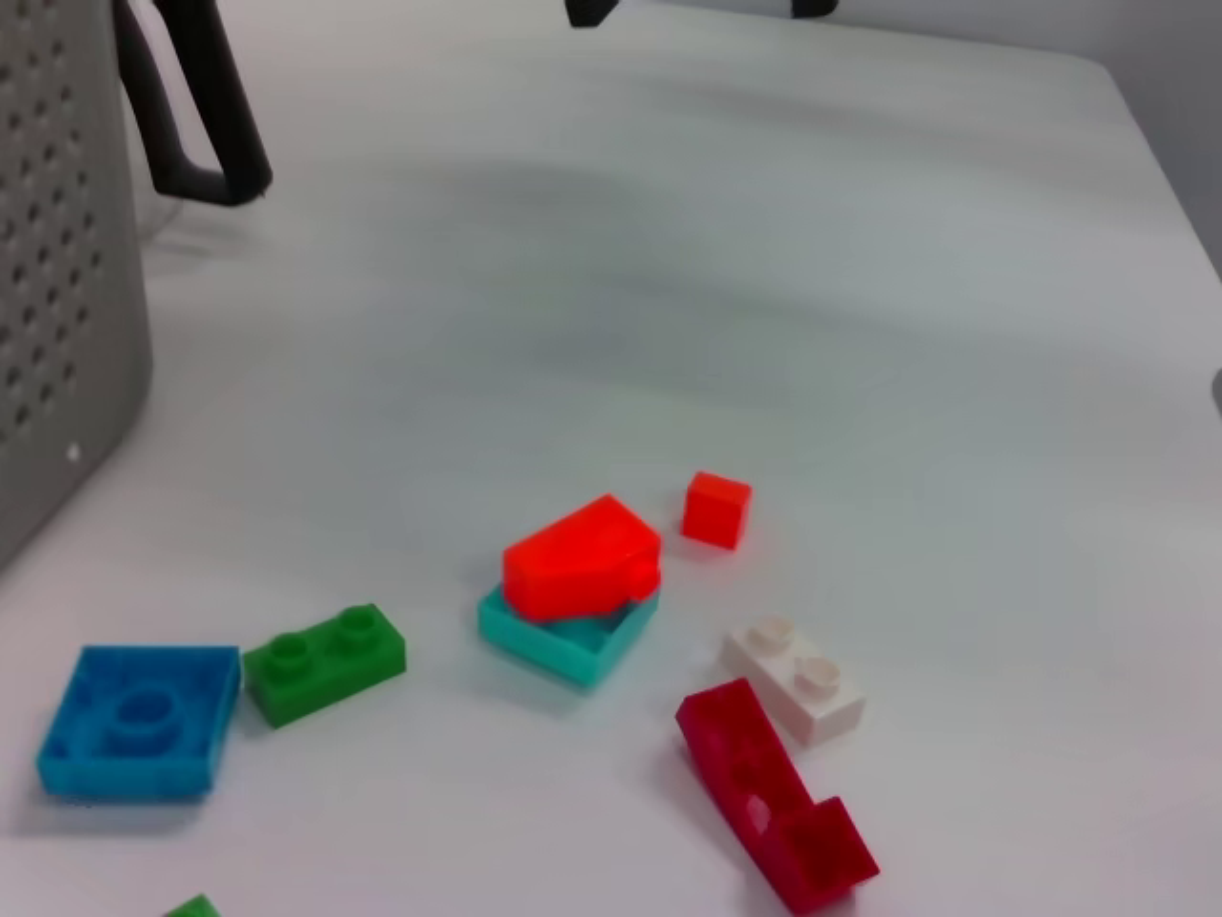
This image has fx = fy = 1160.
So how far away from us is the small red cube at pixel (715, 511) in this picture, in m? 0.304 m
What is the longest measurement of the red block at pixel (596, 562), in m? 0.036 m
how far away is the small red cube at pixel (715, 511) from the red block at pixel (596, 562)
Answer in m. 0.055 m
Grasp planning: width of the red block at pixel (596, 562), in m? 0.024 m
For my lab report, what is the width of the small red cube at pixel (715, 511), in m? 0.016 m
